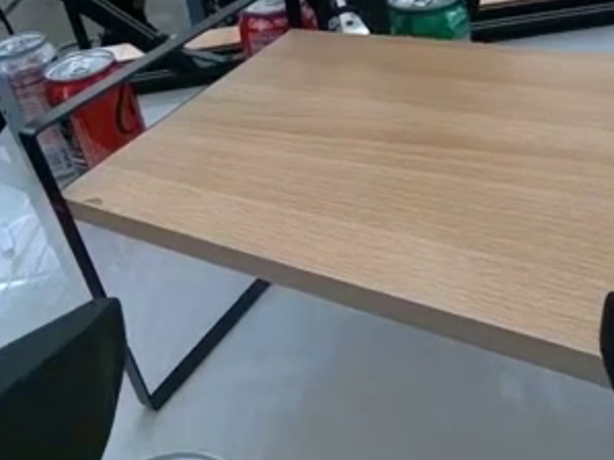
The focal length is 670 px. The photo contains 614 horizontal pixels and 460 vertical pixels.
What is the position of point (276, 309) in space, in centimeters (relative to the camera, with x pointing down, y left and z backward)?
(5.1, 2.0, -43.2)

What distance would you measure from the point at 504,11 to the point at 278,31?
349mm

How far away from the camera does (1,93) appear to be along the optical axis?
0.565 m

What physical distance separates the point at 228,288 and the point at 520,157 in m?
0.246

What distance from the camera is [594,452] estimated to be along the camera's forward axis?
31.6cm

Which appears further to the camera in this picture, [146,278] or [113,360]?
[146,278]

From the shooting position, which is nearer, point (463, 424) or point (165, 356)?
point (463, 424)

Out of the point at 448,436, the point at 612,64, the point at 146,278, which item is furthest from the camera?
the point at 146,278

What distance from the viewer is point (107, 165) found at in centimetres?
31.0

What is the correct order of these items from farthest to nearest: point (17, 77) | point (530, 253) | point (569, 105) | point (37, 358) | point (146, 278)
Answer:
point (17, 77), point (146, 278), point (569, 105), point (530, 253), point (37, 358)

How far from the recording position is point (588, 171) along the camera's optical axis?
24.8 cm

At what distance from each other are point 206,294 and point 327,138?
0.634 feet

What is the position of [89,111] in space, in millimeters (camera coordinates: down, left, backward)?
(-90, 166, -509)

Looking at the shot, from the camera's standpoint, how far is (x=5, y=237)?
0.557 metres

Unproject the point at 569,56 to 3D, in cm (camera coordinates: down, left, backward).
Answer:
(-8.5, -13.0, -32.8)

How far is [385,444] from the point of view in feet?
1.111

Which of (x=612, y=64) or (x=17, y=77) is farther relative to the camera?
(x=17, y=77)

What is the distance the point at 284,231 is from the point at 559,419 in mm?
185

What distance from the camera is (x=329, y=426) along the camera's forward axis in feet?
1.159

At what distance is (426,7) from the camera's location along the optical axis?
1.499 ft

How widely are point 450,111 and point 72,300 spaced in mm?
308

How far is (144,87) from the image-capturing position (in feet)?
2.441

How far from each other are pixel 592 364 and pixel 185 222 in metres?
0.154
